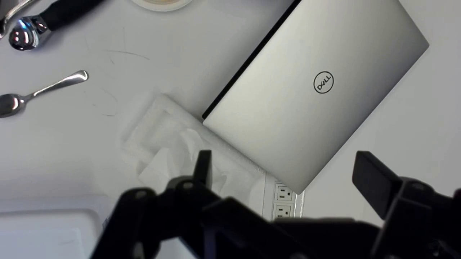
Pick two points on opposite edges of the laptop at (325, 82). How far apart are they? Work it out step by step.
True span ≈ 21.7 cm
Endpoints: (267, 34), (366, 116)
Span in pixels = √((366 - 267)² + (116 - 34)²) = 129 px
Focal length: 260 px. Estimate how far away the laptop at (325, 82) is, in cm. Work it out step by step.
Depth = focal length × true span / span in pixels = 260 × 21.7 / 129 = 43.7 cm
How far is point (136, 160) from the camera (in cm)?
46.7
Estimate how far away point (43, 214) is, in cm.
35.9
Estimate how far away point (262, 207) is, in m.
0.491
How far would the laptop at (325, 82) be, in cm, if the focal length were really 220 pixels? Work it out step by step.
Depth = focal length × true span / span in pixels = 220 × 21.7 / 129 = 37.0 cm
